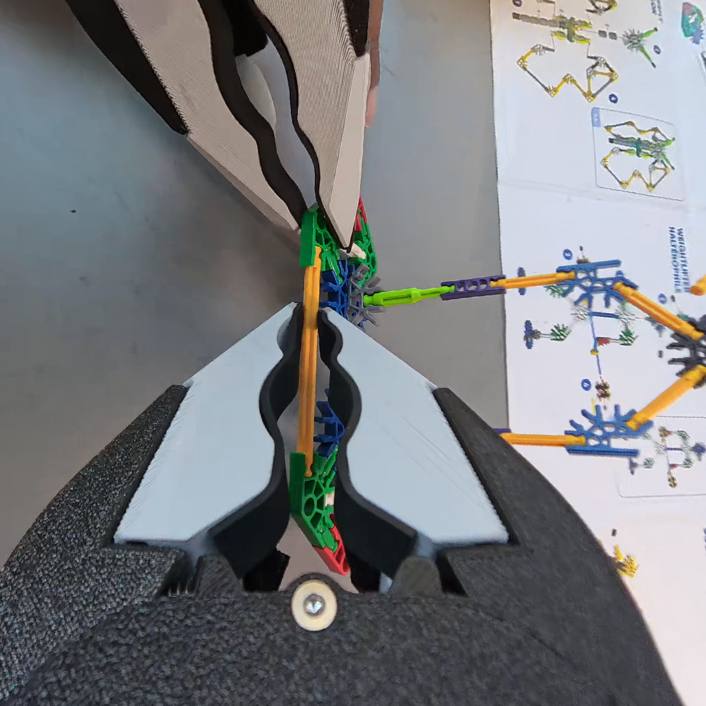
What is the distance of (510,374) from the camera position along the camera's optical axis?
0.745 feet

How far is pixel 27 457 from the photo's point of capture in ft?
0.488

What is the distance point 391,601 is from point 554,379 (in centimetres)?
21.2

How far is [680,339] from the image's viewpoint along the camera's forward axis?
0.877ft

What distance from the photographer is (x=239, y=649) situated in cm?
4.7

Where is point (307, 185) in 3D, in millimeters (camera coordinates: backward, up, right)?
(-197, 84, -24)

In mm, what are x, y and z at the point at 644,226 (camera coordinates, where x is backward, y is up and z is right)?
(-271, 80, 182)

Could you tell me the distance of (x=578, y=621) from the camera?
58 millimetres

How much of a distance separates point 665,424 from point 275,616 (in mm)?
281

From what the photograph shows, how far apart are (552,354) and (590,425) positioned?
45 mm

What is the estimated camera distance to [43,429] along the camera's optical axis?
15.2 centimetres

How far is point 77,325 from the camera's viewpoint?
6.36 inches

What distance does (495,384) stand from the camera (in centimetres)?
22.4

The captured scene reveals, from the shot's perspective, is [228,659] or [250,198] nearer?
[228,659]

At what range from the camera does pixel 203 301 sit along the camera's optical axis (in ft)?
0.592

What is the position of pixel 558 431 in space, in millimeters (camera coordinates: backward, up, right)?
(-231, -43, 111)

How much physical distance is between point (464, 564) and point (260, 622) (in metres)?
0.032

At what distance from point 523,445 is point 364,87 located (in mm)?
187

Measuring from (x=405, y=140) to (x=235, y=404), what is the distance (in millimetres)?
200
